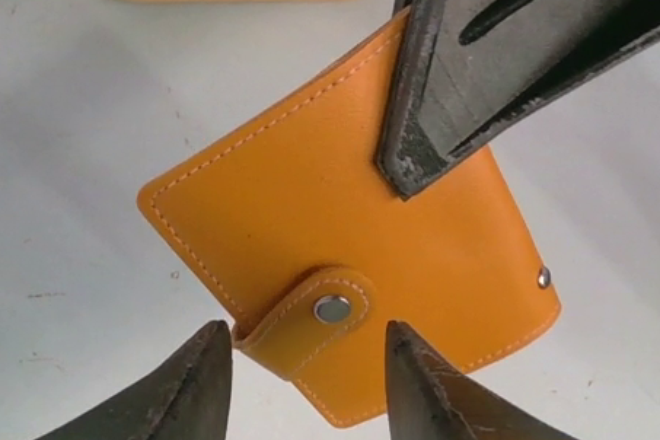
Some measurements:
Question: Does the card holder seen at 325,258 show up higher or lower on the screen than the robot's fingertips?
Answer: higher

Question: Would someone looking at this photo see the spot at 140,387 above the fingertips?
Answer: no

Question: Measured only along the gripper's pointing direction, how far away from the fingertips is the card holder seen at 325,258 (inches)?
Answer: 0.9 inches

